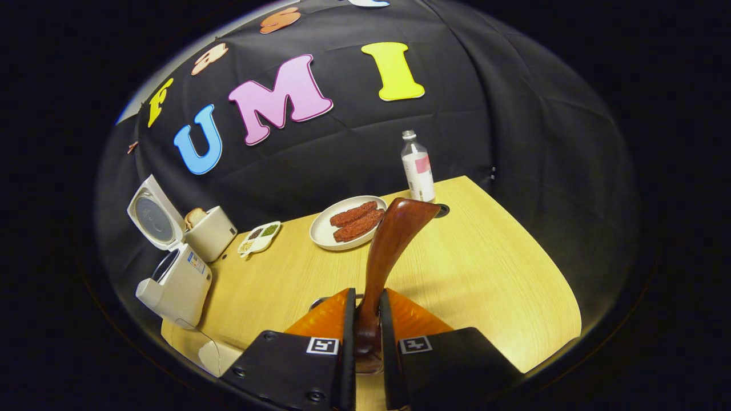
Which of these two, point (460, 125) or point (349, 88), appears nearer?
point (349, 88)

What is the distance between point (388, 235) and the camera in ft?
0.331

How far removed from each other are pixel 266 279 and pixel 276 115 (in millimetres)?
573

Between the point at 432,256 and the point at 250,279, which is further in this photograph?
the point at 250,279

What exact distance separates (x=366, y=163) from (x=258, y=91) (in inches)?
20.35

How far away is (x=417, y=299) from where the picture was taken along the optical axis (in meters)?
0.215

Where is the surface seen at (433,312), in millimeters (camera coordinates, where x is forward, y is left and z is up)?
(188, -84, -149)

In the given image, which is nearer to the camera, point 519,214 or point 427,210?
point 427,210

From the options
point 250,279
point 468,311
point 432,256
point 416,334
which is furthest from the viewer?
point 250,279

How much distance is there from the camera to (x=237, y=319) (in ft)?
0.786

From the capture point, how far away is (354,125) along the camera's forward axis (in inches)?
21.07

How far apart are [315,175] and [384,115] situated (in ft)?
1.092

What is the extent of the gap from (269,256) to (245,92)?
2.155 feet

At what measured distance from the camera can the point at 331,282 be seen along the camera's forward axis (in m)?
0.294

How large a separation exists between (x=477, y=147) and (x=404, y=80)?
39.2 centimetres

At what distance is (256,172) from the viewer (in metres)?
0.594

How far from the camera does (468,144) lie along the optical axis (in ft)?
1.867

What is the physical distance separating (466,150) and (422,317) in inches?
26.73

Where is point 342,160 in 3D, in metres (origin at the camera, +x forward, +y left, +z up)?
(0.595, 0.081, 0.186)

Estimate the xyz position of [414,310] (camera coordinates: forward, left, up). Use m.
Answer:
(0.100, -0.031, -0.074)

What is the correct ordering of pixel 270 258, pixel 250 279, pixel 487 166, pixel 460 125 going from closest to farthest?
pixel 250 279
pixel 270 258
pixel 460 125
pixel 487 166

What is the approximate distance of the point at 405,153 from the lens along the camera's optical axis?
0.370m

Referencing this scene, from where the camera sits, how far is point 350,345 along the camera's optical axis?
6.6 centimetres
